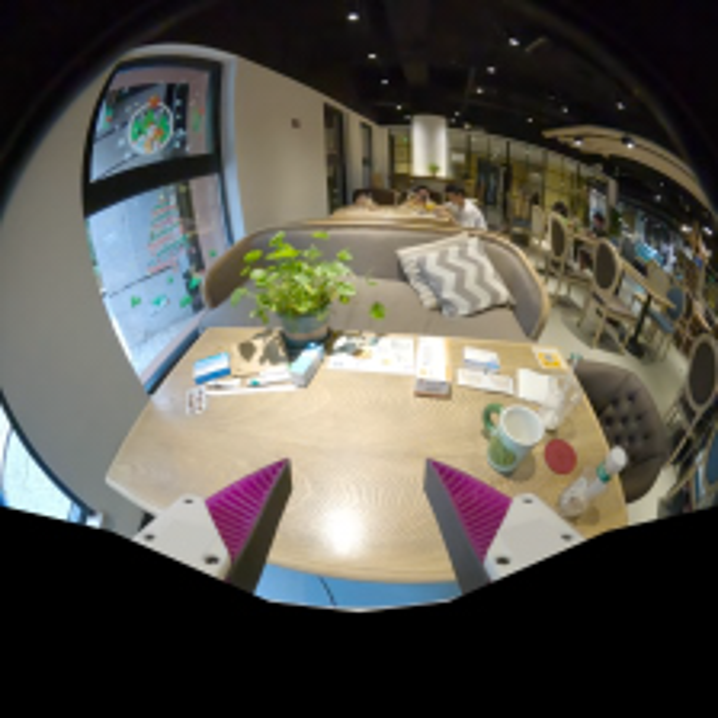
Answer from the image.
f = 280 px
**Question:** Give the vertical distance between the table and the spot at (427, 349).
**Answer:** It's 5.0 centimeters up.

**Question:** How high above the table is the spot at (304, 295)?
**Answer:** It's 16.6 centimeters up.

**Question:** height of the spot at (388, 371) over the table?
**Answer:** Its height is 0.0 centimeters.

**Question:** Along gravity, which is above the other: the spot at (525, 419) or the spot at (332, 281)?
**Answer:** The spot at (332, 281) is higher.

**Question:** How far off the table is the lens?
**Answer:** It's 44.5 centimeters up.

